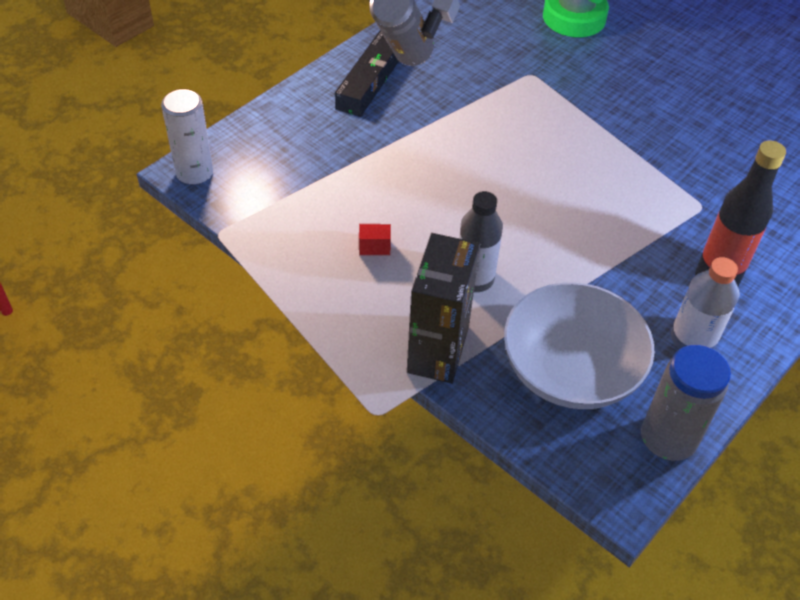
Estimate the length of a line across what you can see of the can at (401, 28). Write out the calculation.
Physical size ≈ 5.1 cm
Edges: (385, 37), (422, 18)
Size in the image = √((422 - 385)² + (37 - 18)²) = 42 px
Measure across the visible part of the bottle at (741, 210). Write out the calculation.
Physical size ≈ 5.9 cm
Edges: (722, 203), (768, 222)
Size in the image = √((768 - 722)² + (222 - 203)²) = 50 px
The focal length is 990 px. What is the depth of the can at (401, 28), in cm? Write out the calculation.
Depth = focal length × physical size / size in the image = 990 × 5.1 / 42 = 120.2 cm
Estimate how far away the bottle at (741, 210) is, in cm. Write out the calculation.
Depth = focal length × physical size / size in the image = 990 × 5.9 / 50 = 116.8 cm
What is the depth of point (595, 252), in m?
1.35
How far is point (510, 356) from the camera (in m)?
1.17
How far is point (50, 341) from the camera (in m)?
2.32
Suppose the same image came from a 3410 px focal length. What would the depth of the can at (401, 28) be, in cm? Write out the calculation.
Depth = focal length × physical size / size in the image = 3410 × 5.1 / 42 = 414.1 cm
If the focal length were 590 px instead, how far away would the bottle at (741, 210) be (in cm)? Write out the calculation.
Depth = focal length × physical size / size in the image = 590 × 5.9 / 50 = 69.6 cm
